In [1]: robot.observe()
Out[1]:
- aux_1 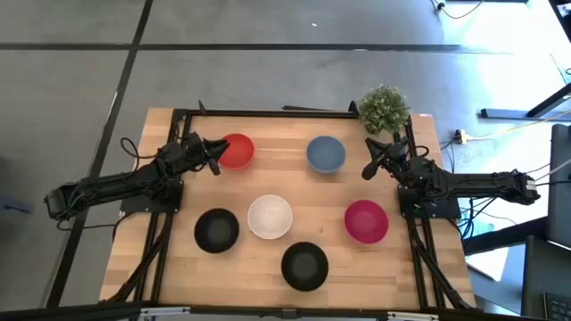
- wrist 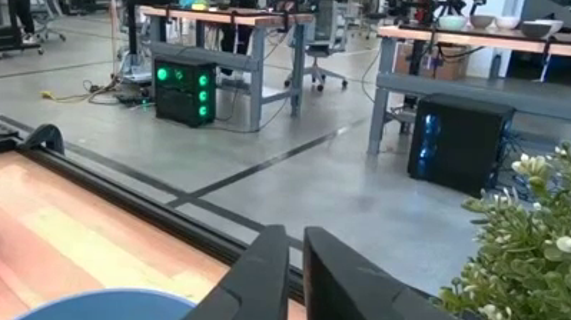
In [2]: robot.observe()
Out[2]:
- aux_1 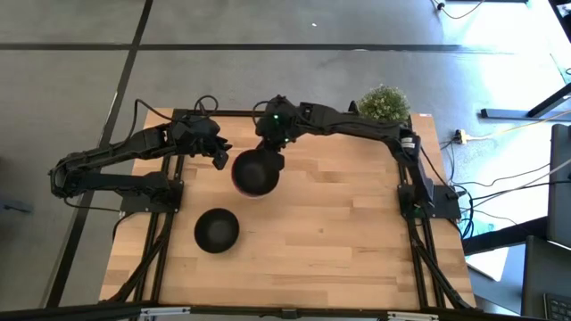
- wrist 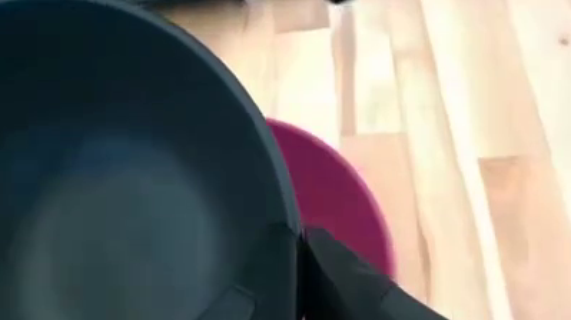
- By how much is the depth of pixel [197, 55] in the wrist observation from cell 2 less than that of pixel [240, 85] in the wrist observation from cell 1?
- 3.62 metres
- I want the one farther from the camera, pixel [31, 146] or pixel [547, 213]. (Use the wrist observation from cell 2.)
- Pixel [547, 213]
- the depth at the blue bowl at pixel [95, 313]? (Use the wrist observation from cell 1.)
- 0.28 metres
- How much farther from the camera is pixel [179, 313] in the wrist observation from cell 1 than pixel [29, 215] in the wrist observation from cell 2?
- 0.15 metres
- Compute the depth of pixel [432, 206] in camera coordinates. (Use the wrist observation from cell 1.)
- 2.64 metres
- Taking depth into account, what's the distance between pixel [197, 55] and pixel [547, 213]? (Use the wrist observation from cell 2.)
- 0.29 metres
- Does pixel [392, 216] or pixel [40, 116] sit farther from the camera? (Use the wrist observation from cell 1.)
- Pixel [40, 116]
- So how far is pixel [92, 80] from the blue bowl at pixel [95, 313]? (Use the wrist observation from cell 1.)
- 4.48 metres
